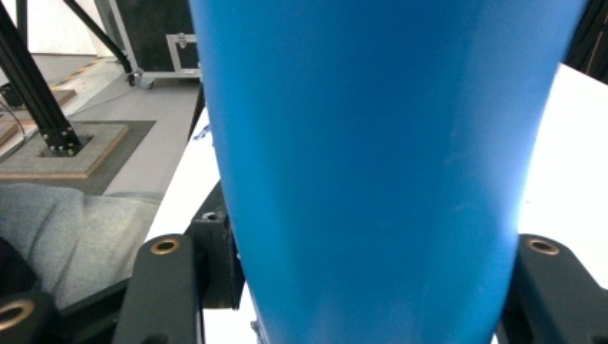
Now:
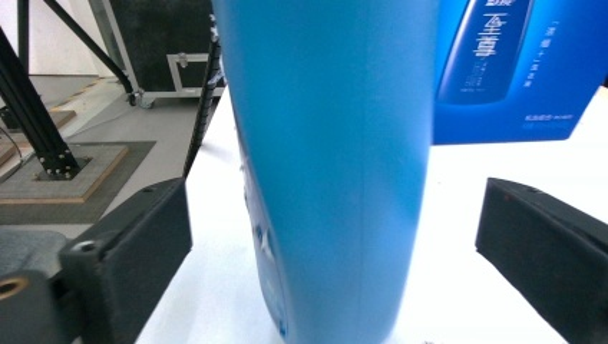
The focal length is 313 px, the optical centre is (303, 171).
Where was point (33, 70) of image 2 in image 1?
[32, 49]
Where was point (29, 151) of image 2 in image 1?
[32, 128]
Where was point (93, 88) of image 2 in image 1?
[92, 67]
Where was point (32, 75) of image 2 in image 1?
[31, 53]
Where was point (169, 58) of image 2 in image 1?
[169, 38]
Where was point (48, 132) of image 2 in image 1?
[51, 110]
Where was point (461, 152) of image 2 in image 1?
hidden
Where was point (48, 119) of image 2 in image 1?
[50, 97]
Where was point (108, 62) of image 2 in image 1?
[107, 42]
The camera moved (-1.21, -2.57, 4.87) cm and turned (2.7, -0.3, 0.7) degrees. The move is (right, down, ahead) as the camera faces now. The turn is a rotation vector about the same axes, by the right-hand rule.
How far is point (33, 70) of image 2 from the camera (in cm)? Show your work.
Match in image 1: (32, 49)
Lens distortion: small
Corrected for the turn = (32, 49) rotated by (-2.7, 0.3, -0.7) degrees = (38, 69)
Disparity in x = 38 − 33 = 5 px, too small to triangulate
Depth by eye ≈ 258.5 cm
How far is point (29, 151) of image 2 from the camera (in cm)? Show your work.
Match in image 1: (32, 128)
Lens distortion: small
Corrected for the turn = (32, 128) rotated by (-2.7, 0.3, -0.7) degrees = (36, 146)
Disparity in x = 36 − 29 = 7 px, too small to triangulate
Depth by eye ≈ 156.9 cm
